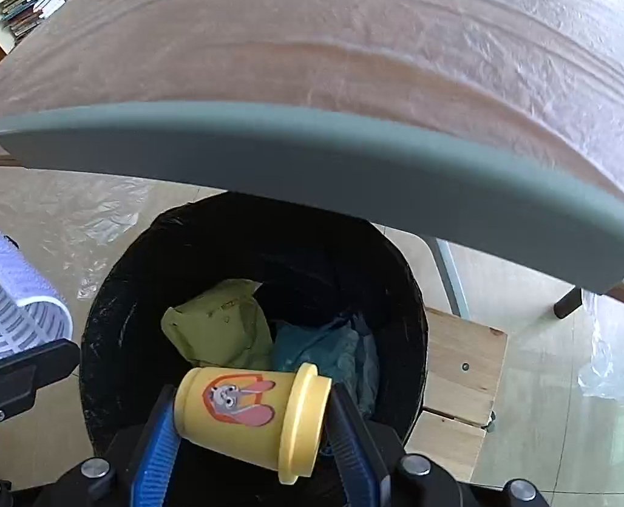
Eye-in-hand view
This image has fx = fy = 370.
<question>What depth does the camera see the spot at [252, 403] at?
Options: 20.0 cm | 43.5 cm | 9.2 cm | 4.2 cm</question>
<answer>9.2 cm</answer>
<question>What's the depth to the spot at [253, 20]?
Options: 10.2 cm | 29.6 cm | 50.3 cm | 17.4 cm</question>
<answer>17.4 cm</answer>
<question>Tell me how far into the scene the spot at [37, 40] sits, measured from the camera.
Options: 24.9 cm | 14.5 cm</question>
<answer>24.9 cm</answer>
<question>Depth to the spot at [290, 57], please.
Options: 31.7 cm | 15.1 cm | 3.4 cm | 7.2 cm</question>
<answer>15.1 cm</answer>
